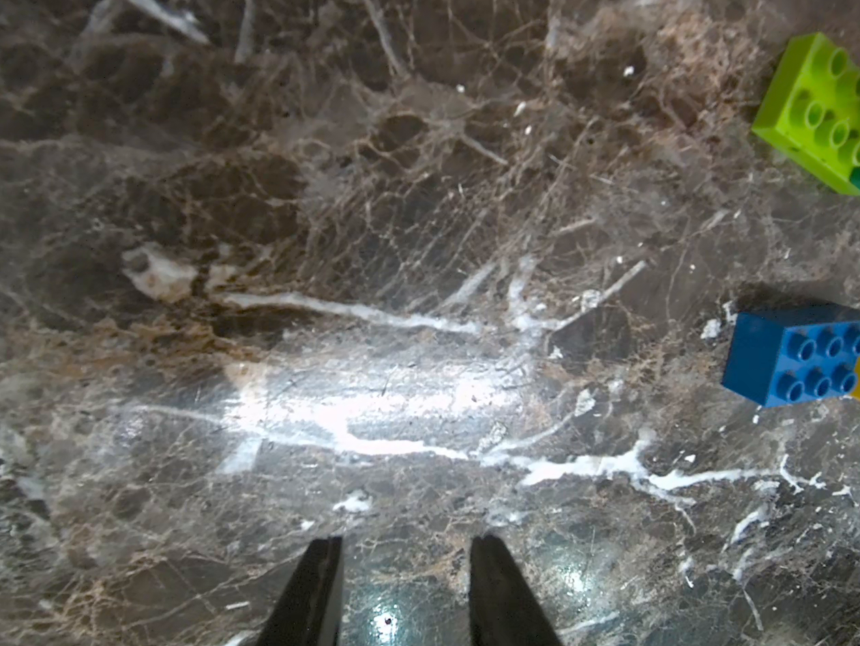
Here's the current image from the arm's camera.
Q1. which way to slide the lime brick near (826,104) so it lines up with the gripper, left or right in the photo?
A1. left

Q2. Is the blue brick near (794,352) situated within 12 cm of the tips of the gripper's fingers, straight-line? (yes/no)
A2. no

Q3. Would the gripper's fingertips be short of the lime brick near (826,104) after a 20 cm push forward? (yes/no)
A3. no

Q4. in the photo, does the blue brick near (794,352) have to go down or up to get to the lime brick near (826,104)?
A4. up

